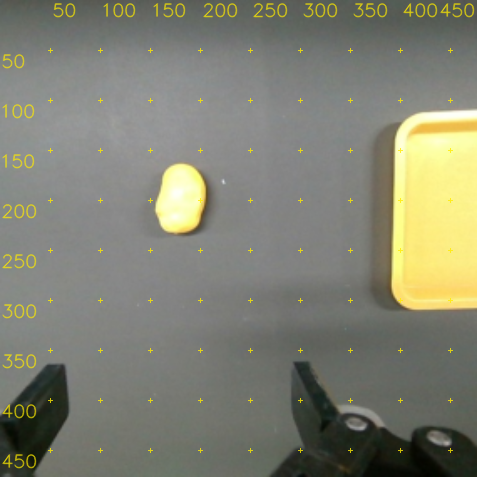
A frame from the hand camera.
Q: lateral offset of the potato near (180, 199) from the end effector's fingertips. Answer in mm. Left: 22 millimetres.
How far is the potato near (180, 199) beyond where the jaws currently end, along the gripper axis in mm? About 351 millimetres.
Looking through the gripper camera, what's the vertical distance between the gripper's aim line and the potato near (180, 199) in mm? Up: 89 millimetres.
